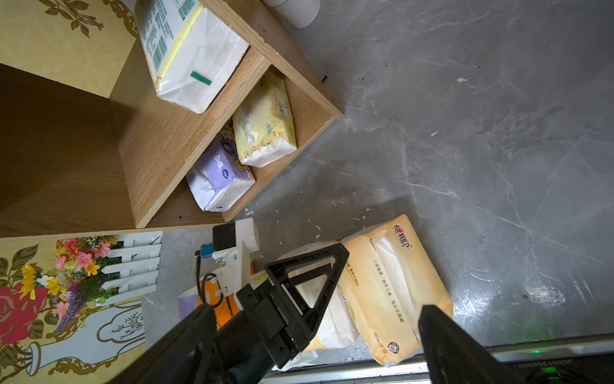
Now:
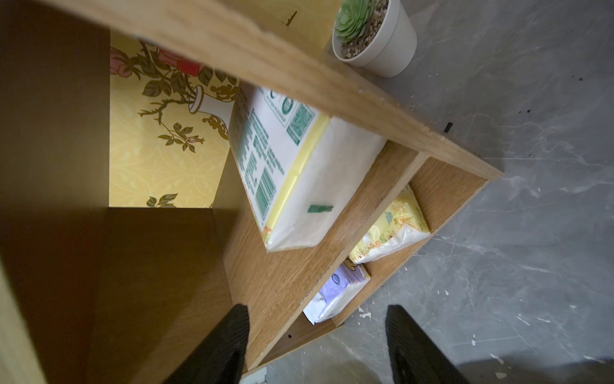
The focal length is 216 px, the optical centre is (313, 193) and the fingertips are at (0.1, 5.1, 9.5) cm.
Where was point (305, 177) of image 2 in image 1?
[188, 46]
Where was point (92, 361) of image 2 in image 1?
out of view
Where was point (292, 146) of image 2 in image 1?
[180, 20]
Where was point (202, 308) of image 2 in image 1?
[91, 175]
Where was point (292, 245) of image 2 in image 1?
[180, 103]
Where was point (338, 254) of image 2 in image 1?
[214, 121]
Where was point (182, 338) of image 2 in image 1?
[68, 191]
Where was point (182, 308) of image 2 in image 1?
[68, 169]
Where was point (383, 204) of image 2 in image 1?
[243, 88]
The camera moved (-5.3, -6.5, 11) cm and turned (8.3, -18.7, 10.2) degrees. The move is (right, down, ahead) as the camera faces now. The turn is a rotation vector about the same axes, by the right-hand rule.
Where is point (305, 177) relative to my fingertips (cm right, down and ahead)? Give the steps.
In image 1: (188, 46)
Lens distortion: small, but non-square pixels can throw off triangulation
Depth ~ 11.6 cm
Right of the camera = (x - centre x) * depth / focal length = (305 - 313) * 11.6 / 216 = -0.4 cm
Down from the camera = (y - centre y) * depth / focal length = (177 - 193) * 11.6 / 216 = -0.9 cm
Offset = (right, down, depth) - fingertips = (-0.4, -0.9, 11.6) - (0.1, 5.1, 9.5) = (-0.5, -6.0, 2.1) cm
Between the fingers? no
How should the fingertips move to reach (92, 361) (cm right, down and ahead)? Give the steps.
In image 1: out of view, so can't triangulate
Depth ~ 20.6 cm
Right of the camera ~ -21.2 cm
Down from the camera ~ 15.0 cm
Offset = (right, down, depth) - fingertips = (-21.2, 15.0, 20.6) - (0.1, 5.1, 9.5) = (-21.3, 9.9, 11.1) cm
Between the fingers? no
